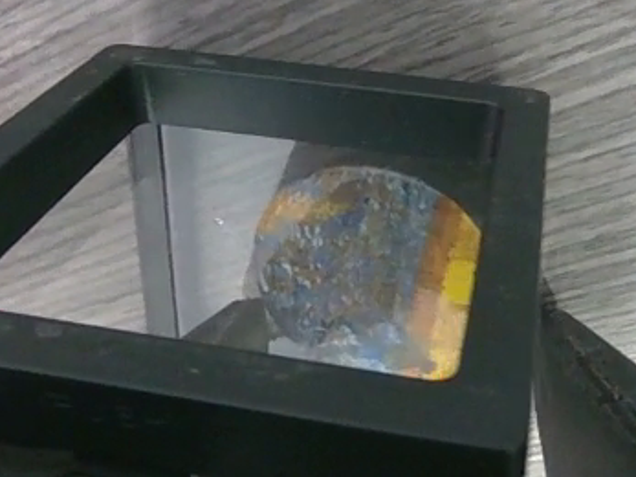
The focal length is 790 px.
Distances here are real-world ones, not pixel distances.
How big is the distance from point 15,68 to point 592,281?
0.112 m

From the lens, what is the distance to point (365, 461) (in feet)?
0.228

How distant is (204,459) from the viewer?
0.075 metres

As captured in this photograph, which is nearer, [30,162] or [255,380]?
[255,380]

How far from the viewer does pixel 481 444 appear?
66 millimetres

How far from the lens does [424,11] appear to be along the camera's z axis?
0.123 m

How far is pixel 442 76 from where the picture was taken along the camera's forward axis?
0.128 meters

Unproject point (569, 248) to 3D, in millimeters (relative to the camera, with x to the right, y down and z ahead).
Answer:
(45, 2, 138)

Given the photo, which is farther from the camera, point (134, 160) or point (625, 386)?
point (134, 160)

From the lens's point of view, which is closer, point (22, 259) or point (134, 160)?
point (134, 160)

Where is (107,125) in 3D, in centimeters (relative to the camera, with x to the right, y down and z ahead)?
(-3.2, -1.7, 12.4)

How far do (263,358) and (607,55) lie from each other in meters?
0.078

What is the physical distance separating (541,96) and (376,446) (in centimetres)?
6.6

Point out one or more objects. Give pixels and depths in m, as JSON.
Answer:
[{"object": "black square display case", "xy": [186, 406], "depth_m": 0.071}, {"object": "brooch", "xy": [367, 265], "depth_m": 0.115}]

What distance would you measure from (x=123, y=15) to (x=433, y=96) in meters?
0.057

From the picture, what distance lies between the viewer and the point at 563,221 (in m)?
0.135

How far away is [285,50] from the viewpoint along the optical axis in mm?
133

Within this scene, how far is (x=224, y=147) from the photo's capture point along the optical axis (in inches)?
5.44
